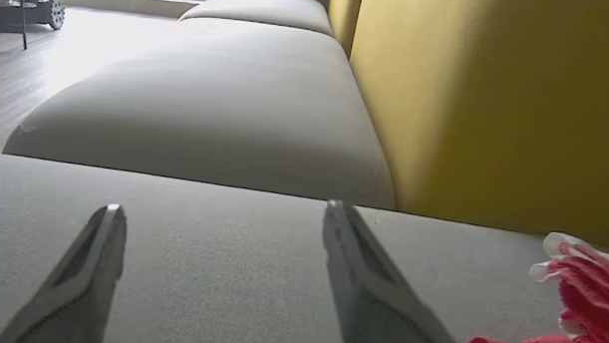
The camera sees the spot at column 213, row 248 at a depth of 35 cm.
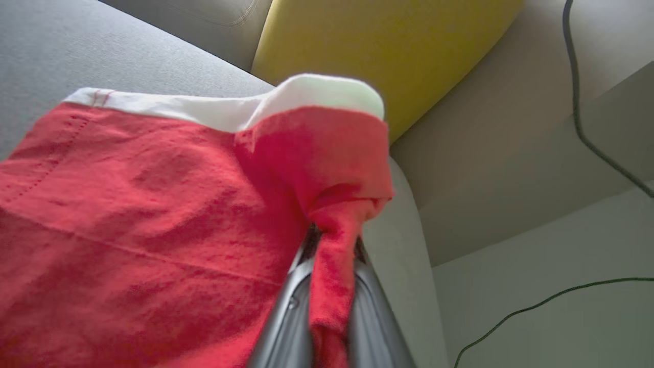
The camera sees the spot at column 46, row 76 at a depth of 16 cm.
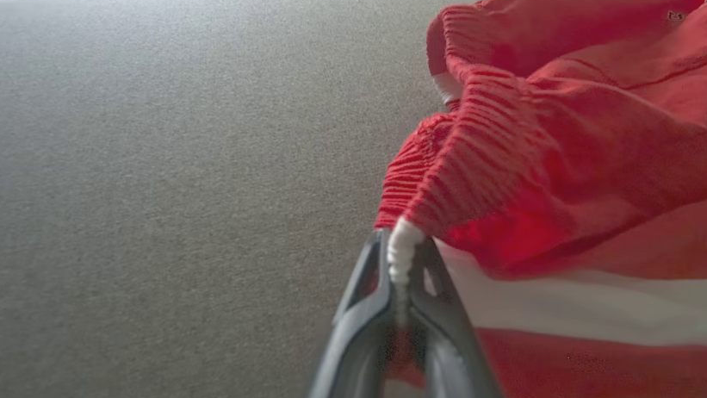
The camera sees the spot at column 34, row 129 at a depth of 22 cm.
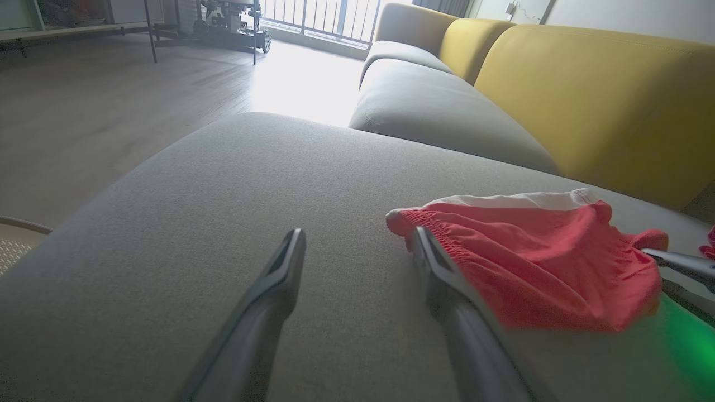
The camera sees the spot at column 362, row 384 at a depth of 18 cm.
